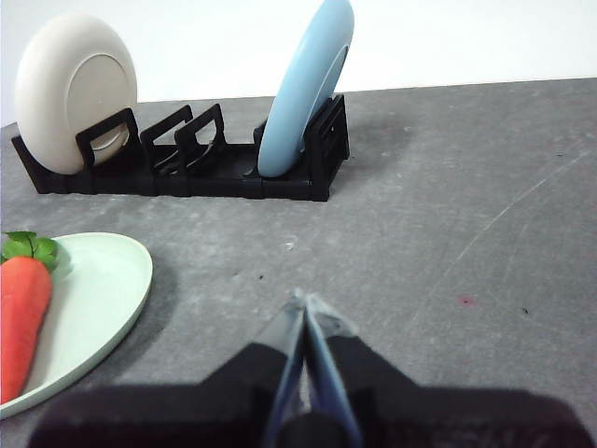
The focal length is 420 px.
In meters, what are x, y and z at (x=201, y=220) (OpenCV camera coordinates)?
(-0.110, -0.002, 0.440)

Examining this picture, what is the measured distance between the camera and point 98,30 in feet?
1.55

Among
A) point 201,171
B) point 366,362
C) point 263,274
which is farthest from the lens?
point 201,171

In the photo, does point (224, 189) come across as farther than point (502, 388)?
Yes

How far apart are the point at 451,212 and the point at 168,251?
26.7 centimetres

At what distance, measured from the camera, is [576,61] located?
62.6 cm

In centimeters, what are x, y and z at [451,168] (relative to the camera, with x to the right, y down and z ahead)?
(15.8, -5.9, 45.9)

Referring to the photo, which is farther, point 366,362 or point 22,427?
point 22,427

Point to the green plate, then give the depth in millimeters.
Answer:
(98, 294), 354 millimeters

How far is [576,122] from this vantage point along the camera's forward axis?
50.6 cm

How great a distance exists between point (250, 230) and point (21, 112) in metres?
0.27

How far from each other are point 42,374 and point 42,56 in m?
0.31

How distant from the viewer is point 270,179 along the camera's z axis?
0.45m

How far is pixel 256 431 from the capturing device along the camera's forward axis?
0.196ft

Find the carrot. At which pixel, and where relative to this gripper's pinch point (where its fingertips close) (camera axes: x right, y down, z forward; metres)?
[23,313], offset (-0.205, 0.040, 0.173)

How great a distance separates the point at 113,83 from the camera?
0.52 metres

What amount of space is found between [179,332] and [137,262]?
8.9 centimetres

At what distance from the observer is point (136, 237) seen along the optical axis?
0.43 metres

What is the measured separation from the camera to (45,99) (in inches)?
17.22
